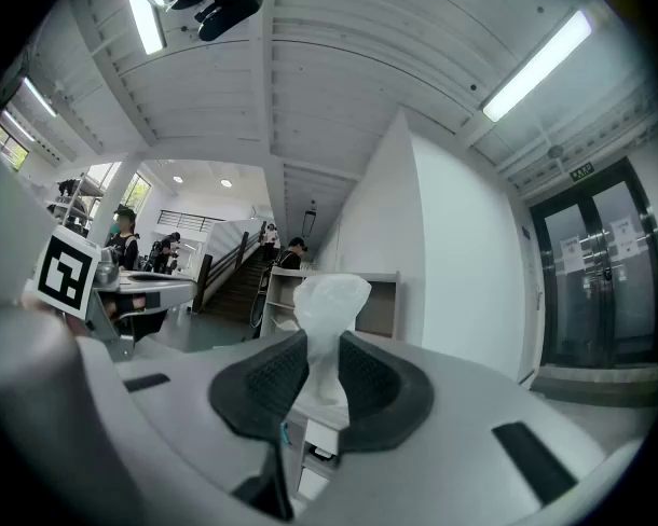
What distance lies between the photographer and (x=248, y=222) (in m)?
5.644

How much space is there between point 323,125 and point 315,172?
2.630 feet

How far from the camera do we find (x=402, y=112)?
101.6 cm

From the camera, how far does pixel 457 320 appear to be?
72.6cm

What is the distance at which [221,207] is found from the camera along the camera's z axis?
705.6 cm

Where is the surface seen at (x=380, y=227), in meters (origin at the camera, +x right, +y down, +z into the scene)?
(0.422, -0.286, 1.285)

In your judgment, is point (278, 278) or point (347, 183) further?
point (347, 183)

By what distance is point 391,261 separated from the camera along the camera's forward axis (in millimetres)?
1044

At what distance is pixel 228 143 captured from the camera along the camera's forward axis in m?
1.552

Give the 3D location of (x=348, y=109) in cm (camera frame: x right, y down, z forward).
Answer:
(20.3, -148.4, 119.2)

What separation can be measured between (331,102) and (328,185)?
132.8 centimetres

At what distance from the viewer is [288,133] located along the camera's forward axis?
1.525m

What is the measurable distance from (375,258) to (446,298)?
0.631m

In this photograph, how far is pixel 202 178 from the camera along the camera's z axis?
581.1 cm

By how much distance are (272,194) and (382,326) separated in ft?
8.647

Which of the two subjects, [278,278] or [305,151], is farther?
[305,151]

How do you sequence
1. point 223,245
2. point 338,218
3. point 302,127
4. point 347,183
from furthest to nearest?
point 223,245
point 338,218
point 347,183
point 302,127
